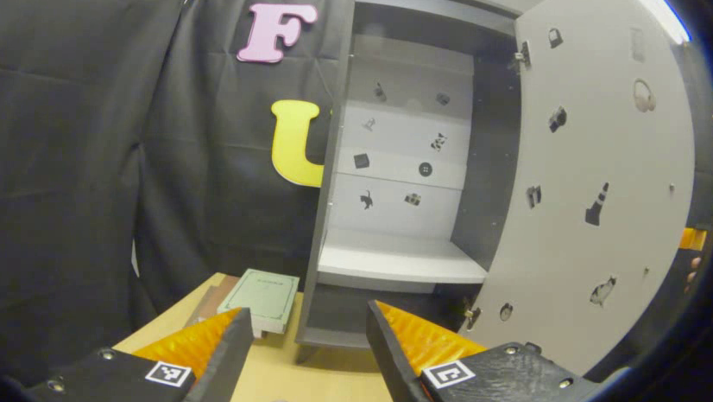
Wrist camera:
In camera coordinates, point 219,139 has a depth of 34.2 in.
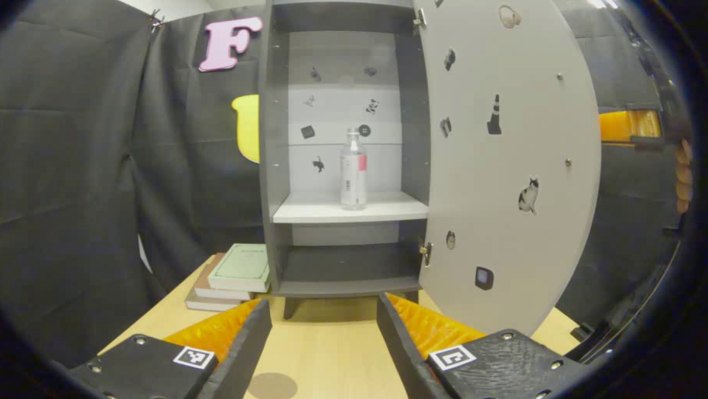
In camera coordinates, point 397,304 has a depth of 5.6 in.
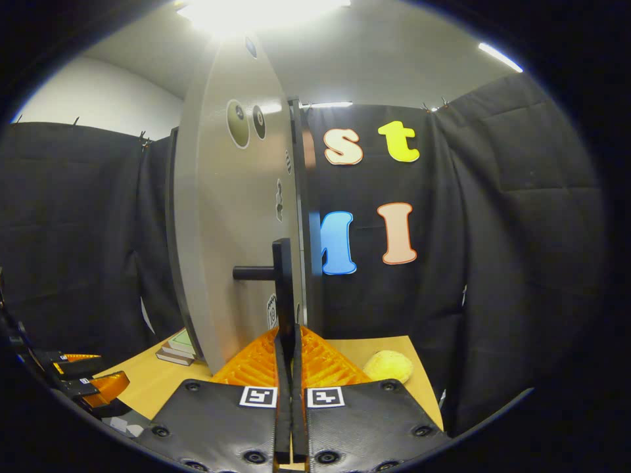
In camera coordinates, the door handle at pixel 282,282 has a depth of 4.5 in.
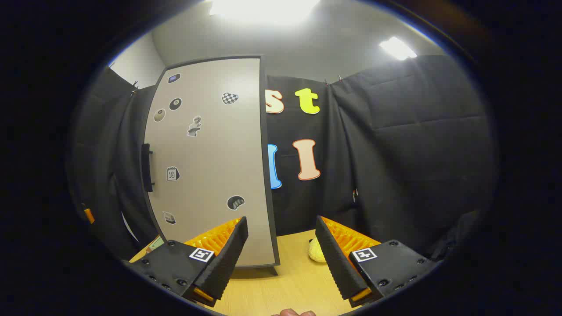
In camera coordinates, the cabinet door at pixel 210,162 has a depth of 12.4 in.
